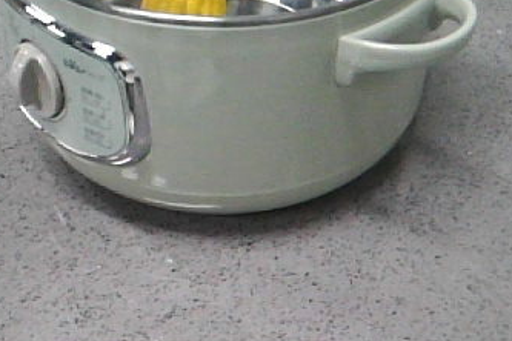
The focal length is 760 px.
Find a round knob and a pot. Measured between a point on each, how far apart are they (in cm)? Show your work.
Round knob: pixel (36, 80), depth: about 37.9 cm
Pot: pixel (257, 108), depth: about 35.8 cm
Gap across the image: about 11.0 cm
Depth gap = 37.9 - 35.8 = 2.1 cm
Distance = sqrt(gap across the image^2 + depth gap^2) = sqrt(11.0^2 + 2.1^2) = 11.2 cm
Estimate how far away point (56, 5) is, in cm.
35.4
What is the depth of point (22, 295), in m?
0.401
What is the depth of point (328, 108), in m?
0.368
